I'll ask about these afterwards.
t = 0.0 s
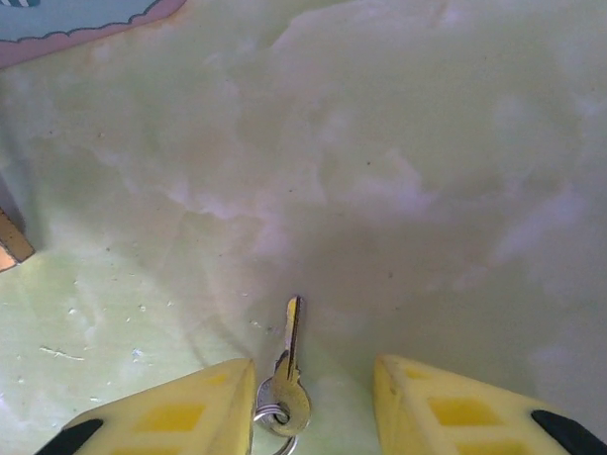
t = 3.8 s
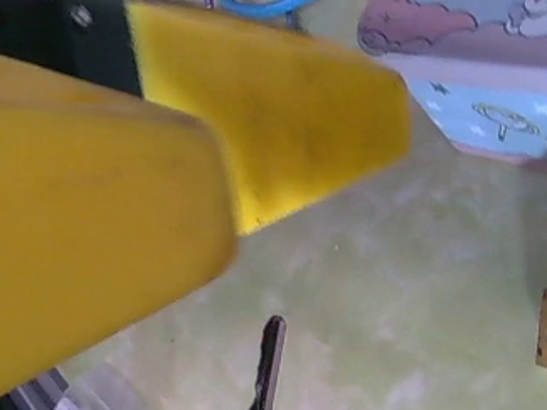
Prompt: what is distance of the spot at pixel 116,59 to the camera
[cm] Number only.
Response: 14.0

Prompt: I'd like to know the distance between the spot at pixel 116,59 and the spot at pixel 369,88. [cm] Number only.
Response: 5.5

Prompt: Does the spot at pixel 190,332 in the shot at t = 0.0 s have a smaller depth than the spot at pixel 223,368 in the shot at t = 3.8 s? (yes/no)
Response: Yes.

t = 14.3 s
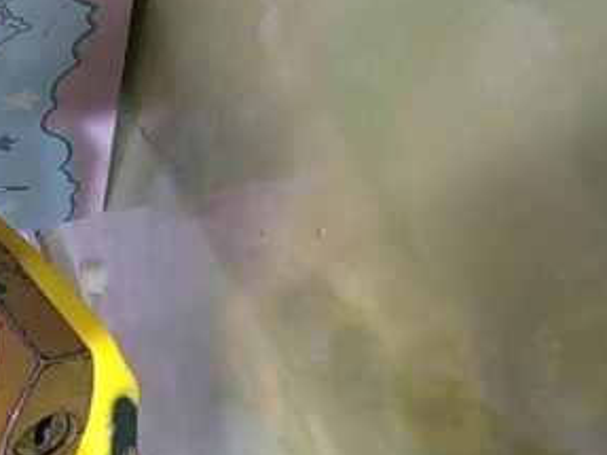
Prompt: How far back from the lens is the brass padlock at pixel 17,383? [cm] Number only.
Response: 9.6

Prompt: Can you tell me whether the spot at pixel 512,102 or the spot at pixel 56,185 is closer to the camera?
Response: spot at pixel 512,102

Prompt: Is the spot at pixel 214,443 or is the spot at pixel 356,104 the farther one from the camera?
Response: spot at pixel 214,443

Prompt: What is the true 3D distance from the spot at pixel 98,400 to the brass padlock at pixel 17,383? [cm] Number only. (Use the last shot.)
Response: 3.3

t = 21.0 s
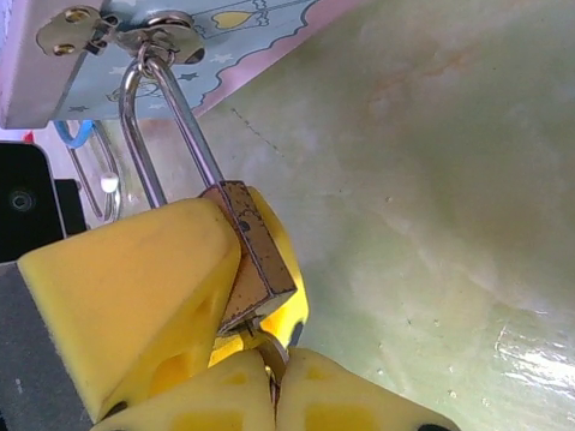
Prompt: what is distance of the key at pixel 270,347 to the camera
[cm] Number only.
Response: 9.3

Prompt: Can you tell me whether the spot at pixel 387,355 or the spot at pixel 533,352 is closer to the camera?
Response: spot at pixel 533,352

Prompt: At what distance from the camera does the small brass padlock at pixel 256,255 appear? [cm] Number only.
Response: 8.9

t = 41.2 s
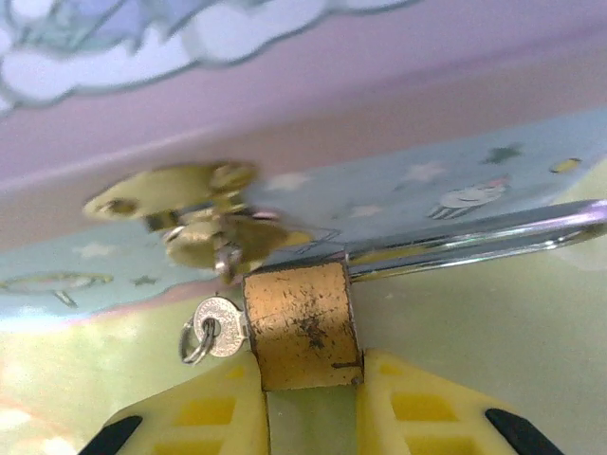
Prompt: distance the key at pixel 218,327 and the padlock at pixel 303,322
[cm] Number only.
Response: 2.7

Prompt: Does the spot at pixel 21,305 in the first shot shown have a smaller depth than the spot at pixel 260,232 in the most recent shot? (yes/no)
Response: No.

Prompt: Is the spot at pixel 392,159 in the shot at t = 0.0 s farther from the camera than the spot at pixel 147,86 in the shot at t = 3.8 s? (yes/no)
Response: No.

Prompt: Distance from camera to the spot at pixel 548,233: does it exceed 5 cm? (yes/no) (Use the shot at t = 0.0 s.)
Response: Yes.

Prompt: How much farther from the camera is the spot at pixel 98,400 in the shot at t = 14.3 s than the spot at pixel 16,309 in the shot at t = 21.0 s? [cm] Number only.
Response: 3.9

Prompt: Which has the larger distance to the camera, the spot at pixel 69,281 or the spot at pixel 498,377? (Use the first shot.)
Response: spot at pixel 69,281

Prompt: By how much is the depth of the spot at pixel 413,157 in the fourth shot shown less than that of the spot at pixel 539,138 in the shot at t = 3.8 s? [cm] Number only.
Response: 10.9

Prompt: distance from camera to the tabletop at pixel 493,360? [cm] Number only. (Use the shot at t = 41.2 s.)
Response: 9.4

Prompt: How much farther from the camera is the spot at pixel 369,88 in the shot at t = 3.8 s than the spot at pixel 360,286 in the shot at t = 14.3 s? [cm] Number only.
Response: 2.3

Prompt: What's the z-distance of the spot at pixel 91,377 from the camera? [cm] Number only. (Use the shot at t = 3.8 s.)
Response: 35.2

